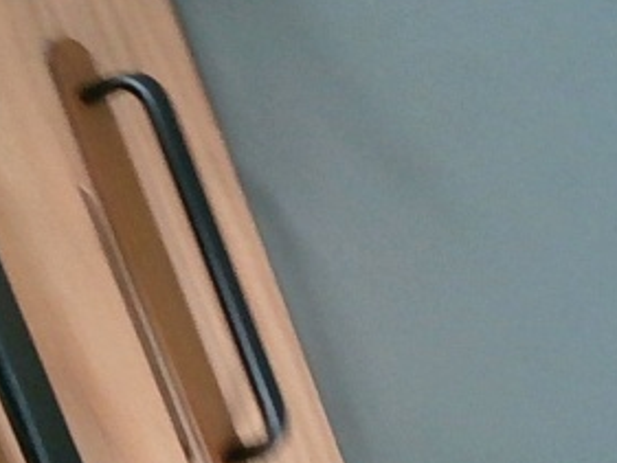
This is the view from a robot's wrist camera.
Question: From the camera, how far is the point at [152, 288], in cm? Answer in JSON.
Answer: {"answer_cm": 31.9}

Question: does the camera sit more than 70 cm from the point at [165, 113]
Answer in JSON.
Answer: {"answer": false}

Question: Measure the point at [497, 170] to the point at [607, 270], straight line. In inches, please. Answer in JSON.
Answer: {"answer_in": 2.7}

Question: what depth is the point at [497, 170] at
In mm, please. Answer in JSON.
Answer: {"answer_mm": 425}

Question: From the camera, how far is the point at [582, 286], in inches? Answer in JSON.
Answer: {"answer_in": 16.7}

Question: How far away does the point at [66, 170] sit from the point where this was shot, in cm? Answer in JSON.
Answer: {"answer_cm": 29.1}

